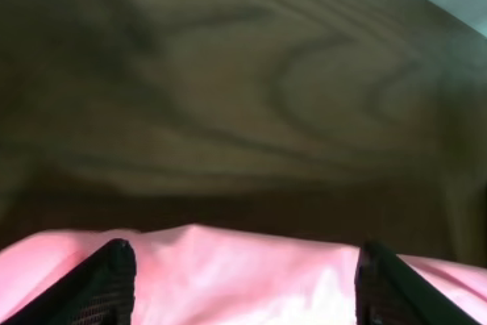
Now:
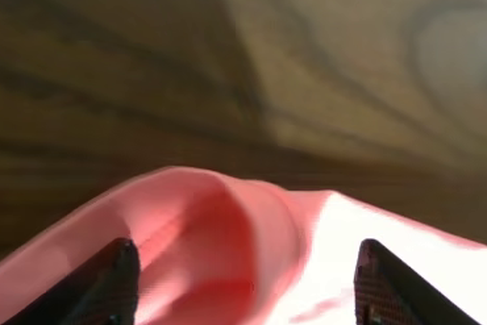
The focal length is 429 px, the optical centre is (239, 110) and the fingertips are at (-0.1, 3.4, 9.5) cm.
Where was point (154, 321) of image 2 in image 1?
out of view
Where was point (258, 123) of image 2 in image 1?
[126, 181]
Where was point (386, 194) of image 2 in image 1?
[268, 217]
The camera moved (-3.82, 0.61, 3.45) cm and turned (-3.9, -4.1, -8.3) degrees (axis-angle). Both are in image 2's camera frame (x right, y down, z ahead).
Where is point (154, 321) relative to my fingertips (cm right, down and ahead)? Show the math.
Same point in image 1: out of view, so can't triangulate
Depth: about 10.0 cm
Right of the camera = (x - centre x) * depth / focal length = (154 - 239) * 10.0 / 429 = -2.0 cm
Down from the camera = (y - centre y) * depth / focal length = (321 - 110) * 10.0 / 429 = 4.9 cm
Offset = (right, down, depth) - fingertips = (-2.0, 4.9, 10.0) - (-0.1, 3.4, 9.5) = (-1.9, 1.5, 0.5) cm
If I closed now, would that point be between the fingertips? maybe
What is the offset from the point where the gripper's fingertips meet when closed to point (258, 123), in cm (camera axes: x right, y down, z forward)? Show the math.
Same point in image 1: (126, 181)
Lens distortion: small
With the camera's turn undone = (126, 181) rotated by (3.9, 4.1, 8.3) degrees = (152, 136)
Disparity in x = 152 - 258 = -106 px
Pixels from centre = 152 - 239 = -87 px
Depth = (focal length * move right - pixels from centre * move ahead) / disparity = (429 * (-3.82) - (-87) * 3.45) / (-106) = (-1638.78 - (-300.15)) / (-106) = -1338.63 / (-106) = 12.6 cm
Right of the camera = (x - centre x) * depth / focal length = (258 - 239) * 12.6 / 429 = 0.6 cm
Down from the camera = (y - centre y) * depth / focal length = (123 - 110) * 12.6 / 429 = 0.4 cm
Offset = (right, down, depth) - fingertips = (0.6, 0.4, 12.6) - (-0.1, 3.4, 9.5) = (0.7, -3.0, 3.1) cm
If I closed now, would that point be between the fingertips? no
